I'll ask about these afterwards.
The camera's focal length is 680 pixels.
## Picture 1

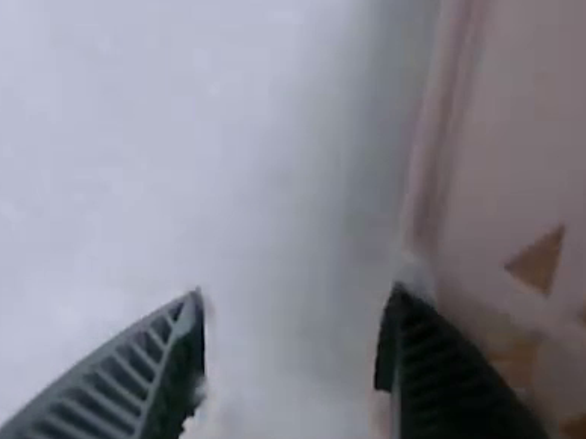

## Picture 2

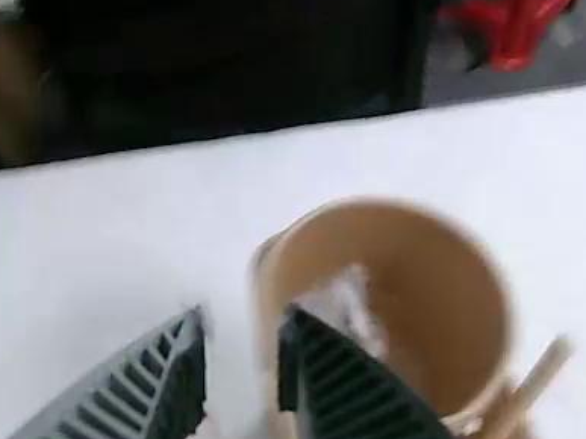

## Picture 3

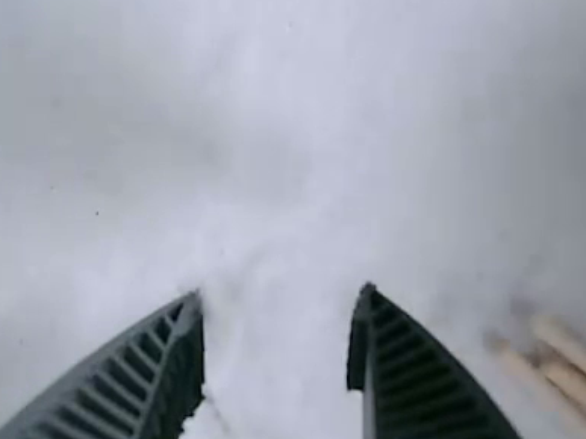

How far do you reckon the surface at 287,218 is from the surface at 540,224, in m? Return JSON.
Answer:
{"answer_m": 0.062}
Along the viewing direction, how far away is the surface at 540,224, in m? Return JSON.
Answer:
{"answer_m": 0.174}
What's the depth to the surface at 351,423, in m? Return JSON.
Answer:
{"answer_m": 0.180}
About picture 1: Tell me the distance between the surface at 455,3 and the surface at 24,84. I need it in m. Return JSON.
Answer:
{"answer_m": 0.083}
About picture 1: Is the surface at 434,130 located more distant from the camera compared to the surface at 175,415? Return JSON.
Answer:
{"answer": true}
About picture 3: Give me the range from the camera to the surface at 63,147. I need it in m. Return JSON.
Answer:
{"answer_m": 0.174}
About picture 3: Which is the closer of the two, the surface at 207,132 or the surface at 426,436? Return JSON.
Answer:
{"answer": "surface at 426,436"}
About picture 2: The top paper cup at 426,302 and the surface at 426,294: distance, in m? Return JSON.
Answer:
{"answer_m": 0.003}
